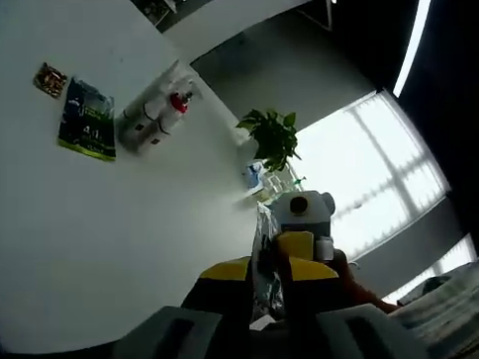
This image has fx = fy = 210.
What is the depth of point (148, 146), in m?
0.36
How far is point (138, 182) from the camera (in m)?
0.33
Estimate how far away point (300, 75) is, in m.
2.85
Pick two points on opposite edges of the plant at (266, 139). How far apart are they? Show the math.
Physical span ≈ 33.8 cm
Opposite edges: (265, 114), (269, 169)
Span in pixels = √((269 - 265)² + (169 - 114)²) = 55 px
